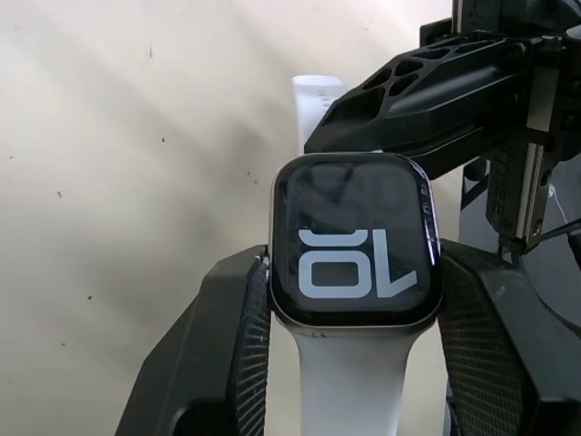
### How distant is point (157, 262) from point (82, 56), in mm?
95 mm

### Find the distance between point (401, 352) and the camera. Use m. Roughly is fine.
0.09 m

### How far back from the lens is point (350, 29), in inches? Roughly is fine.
15 in

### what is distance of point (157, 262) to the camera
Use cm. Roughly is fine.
18 cm

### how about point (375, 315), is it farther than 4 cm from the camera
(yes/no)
yes

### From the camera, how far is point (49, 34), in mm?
193 mm

